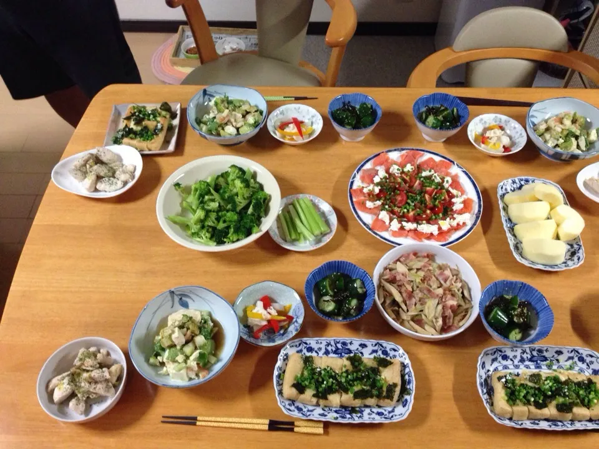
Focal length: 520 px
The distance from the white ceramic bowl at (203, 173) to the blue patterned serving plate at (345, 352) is 42 cm.
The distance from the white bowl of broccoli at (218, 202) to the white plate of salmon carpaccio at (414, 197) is 35 cm.
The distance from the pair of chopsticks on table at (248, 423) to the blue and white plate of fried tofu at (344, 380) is 15 cm.
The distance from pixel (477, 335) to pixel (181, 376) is 45 cm.
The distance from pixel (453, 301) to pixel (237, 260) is 36 cm.
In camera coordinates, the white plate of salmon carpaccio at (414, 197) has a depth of 94 cm.
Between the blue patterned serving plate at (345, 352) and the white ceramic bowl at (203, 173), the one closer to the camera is the blue patterned serving plate.
